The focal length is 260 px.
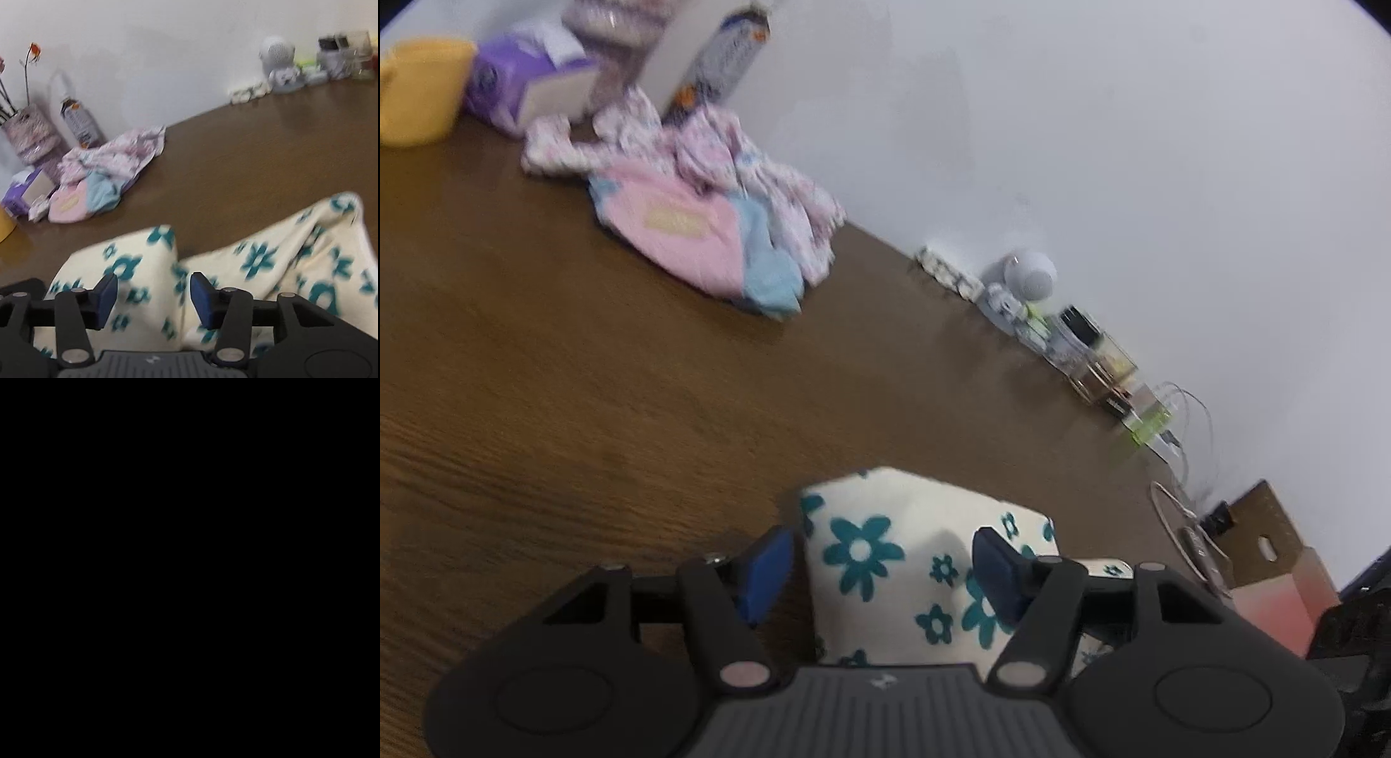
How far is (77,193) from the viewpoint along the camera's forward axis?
17.05 inches

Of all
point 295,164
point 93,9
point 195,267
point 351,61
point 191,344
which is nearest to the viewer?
point 191,344

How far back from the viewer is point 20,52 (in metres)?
0.591

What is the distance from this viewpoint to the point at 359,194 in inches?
8.65

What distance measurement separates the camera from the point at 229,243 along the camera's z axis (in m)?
0.241

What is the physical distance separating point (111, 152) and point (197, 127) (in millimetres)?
198

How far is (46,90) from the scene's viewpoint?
0.660m

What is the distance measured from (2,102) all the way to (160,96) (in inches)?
17.95

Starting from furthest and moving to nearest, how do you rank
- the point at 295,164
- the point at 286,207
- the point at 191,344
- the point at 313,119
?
the point at 313,119
the point at 295,164
the point at 286,207
the point at 191,344

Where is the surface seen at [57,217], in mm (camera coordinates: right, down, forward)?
(-232, 48, 429)

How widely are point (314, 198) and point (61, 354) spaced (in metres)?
0.251

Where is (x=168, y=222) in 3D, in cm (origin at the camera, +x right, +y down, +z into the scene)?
(-2.4, 3.9, 31.2)

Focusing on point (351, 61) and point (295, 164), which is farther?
point (351, 61)

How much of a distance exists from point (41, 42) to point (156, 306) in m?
0.762

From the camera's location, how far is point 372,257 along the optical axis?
0.514 feet

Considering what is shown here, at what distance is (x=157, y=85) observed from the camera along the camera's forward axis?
652mm

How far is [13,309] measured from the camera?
66mm

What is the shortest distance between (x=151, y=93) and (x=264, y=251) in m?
0.586

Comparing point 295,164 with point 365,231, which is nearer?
point 365,231

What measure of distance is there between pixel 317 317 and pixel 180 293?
0.111 metres

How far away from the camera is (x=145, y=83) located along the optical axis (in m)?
0.651

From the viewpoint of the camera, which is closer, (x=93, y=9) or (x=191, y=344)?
(x=191, y=344)

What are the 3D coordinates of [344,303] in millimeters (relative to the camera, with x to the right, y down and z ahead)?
(105, 71, 143)
